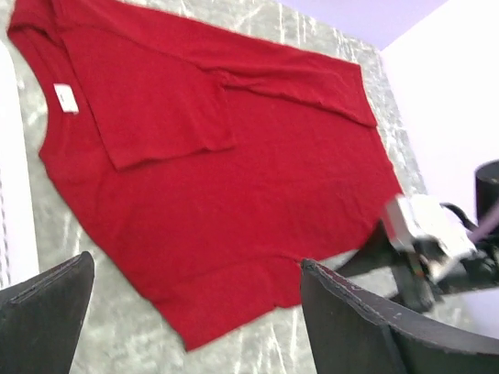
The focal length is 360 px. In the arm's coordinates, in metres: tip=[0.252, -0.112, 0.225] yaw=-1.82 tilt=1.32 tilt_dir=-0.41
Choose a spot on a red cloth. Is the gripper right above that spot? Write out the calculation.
Red cloth: pixel (220, 158)
Going straight down, the gripper lands at: (72, 318)
Error right in the picture ≈ 0.152 m
Error up in the picture ≈ 0.215 m
Picture right, in the arm's axes = (cos(yaw), sin(yaw)) = (cos(-1.82), sin(-1.82)) = (-0.247, -0.969)
Picture up, in the arm's axes = (-sin(yaw), cos(yaw)) = (0.969, -0.247)
Move = error right × picture right + error up × picture up = 0.152 × (-0.247, -0.969) + 0.215 × (0.969, -0.247) = (0.171, -0.200) m
Goal = tip + move = (0.252, -0.112) + (0.171, -0.200) = (0.423, -0.312) m
Distance to move = √(0.171² + (-0.200)²) = 0.263 m
Lined up (within 0.02 m)? 0.263 ≥ 0.02, so no
